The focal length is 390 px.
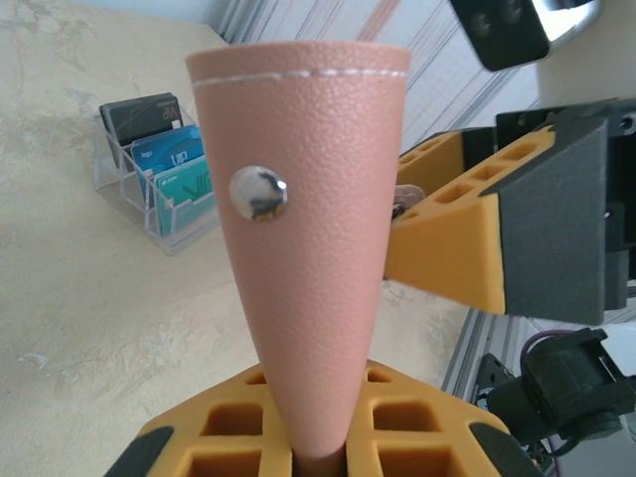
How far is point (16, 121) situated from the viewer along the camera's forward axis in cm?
35.3

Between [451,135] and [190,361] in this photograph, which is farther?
[190,361]

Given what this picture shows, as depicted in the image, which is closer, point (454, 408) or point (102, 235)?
point (454, 408)

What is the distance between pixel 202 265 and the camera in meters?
0.36

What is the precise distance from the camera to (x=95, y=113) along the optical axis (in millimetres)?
418

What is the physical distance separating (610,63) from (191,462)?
0.16 metres

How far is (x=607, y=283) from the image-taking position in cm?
11.9

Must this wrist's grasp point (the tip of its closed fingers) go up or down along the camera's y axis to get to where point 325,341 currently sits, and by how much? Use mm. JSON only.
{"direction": "up", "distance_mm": 20}

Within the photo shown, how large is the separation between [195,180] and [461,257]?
314 mm

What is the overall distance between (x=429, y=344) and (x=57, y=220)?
418mm

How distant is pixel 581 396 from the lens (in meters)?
0.34

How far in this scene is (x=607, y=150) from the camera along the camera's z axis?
11.2 centimetres

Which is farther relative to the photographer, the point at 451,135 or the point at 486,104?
the point at 486,104

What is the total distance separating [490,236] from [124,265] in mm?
298

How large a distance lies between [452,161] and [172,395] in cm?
24.2

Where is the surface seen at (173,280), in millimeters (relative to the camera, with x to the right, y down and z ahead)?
(-122, 39, 336)

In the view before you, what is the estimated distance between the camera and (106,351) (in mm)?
269

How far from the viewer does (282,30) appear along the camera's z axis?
0.76 meters

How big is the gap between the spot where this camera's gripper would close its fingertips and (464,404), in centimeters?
3.6

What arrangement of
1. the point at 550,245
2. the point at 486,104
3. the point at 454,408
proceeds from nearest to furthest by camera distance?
the point at 454,408
the point at 550,245
the point at 486,104

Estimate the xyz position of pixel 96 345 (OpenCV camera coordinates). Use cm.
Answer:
(-15.2, 7.6, 26.8)

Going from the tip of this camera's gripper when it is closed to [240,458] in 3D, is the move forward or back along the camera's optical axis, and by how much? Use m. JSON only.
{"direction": "back", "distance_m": 0.034}

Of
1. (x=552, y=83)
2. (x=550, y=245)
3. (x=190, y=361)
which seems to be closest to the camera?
(x=550, y=245)

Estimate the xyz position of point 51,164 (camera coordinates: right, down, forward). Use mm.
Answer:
(-236, -64, 344)

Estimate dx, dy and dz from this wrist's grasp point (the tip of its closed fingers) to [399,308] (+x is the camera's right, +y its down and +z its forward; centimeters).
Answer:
(10.9, 5.8, 40.0)

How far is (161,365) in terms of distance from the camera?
28.3 centimetres

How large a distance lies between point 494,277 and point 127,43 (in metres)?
0.61
